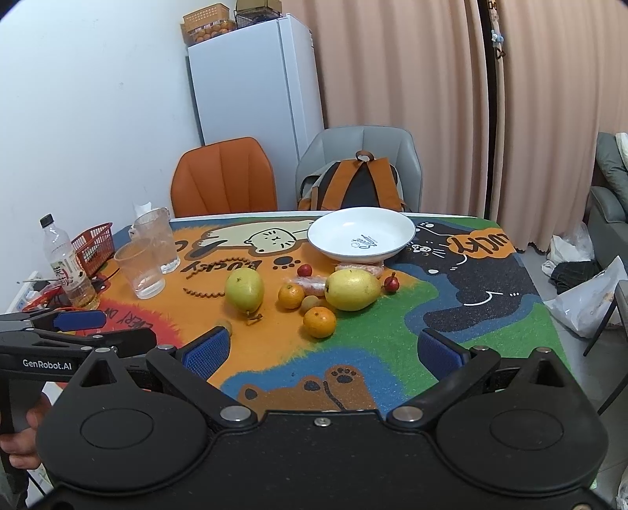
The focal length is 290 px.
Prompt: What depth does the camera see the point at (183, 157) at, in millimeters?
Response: 1203 mm

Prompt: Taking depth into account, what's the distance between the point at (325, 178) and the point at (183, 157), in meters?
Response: 0.717 m

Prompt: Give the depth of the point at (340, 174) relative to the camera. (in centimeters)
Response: 97.8 cm

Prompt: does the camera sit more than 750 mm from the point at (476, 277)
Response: No

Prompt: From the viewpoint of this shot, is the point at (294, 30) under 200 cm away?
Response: Yes

